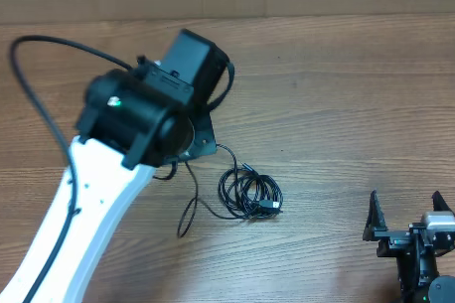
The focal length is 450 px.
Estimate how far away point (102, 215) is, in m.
0.379
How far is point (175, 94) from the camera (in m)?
0.429
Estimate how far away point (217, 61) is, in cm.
45.3
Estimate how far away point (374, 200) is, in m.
0.737
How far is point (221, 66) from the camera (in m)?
0.459
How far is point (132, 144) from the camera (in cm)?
37.1
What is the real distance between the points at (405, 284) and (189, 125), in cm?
46.1
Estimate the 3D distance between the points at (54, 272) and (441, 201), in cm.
59.9
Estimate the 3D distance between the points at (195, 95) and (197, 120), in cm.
10.4
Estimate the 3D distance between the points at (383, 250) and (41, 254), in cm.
51.3
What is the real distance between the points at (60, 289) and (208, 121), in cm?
26.4
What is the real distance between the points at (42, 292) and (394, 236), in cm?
51.4
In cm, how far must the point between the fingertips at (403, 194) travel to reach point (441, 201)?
5.7
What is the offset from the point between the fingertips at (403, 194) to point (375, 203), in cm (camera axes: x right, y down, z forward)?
-5.3, 1.4, -1.8
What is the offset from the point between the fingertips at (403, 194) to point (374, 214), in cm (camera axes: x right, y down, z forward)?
-6.0, 3.0, -3.3
